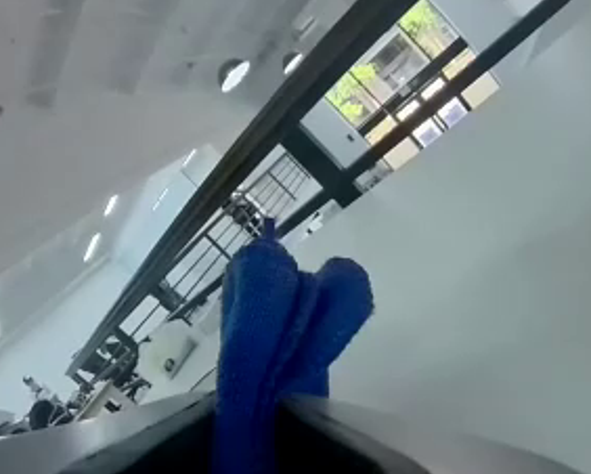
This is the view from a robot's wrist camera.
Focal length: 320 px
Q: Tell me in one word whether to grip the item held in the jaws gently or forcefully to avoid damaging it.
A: Gently
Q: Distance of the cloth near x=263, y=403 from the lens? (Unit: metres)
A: 0.10 metres.
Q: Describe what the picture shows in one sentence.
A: A gripper holds a bunched blue cloth in a tilted view of a bright indoor space with white walls, dark beams, railings and windows.
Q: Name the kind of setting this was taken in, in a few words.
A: A large indoor room
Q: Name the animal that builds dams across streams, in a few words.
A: The beaver
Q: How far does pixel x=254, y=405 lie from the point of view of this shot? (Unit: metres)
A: 0.09 metres.
